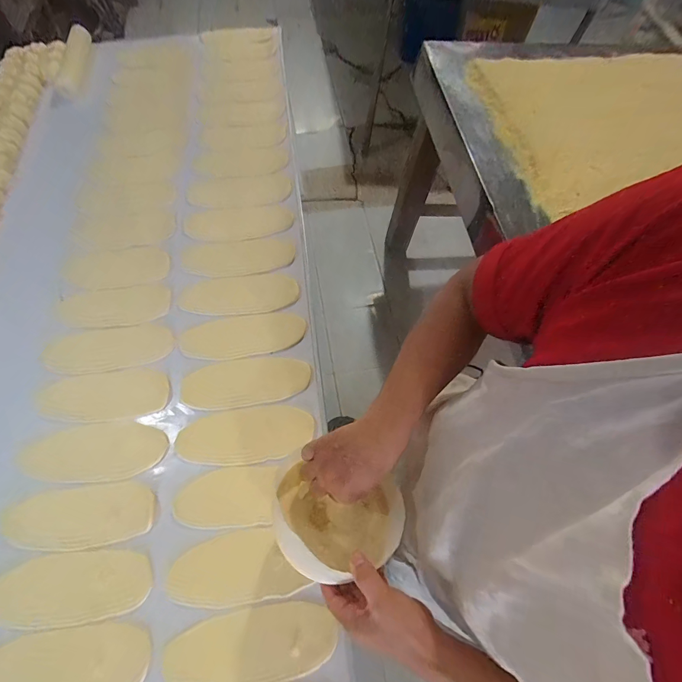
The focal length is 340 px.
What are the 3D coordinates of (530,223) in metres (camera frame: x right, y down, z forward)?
(0.438, -0.271, 0.790)

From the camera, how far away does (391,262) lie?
1702mm

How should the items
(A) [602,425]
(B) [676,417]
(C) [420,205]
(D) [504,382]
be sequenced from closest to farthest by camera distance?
(B) [676,417]
(A) [602,425]
(D) [504,382]
(C) [420,205]

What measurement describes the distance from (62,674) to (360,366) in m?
1.323

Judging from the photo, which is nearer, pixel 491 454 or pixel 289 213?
pixel 491 454

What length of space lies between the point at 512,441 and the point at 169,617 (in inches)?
21.04

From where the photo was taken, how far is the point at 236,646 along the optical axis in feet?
1.547

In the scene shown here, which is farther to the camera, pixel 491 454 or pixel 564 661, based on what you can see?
pixel 491 454

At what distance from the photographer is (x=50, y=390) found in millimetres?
594

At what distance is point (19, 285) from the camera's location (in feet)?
2.481

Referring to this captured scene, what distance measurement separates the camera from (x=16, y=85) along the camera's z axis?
92.2 cm

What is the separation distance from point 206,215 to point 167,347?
331 millimetres

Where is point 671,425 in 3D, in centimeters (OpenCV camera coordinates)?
(17.2, 4.4, 17.8)

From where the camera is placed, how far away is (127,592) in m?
0.493

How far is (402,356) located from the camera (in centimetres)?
43.0

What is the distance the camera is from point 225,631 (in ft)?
1.567

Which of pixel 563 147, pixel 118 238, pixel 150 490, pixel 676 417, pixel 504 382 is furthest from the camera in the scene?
pixel 563 147

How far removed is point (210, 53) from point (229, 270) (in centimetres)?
80.6

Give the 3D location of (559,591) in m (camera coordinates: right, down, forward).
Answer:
(0.122, 0.140, 0.191)

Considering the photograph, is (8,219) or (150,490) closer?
(150,490)

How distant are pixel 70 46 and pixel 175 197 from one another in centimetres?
69.7

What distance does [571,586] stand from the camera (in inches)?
7.14

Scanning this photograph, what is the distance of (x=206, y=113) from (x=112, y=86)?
29.4cm
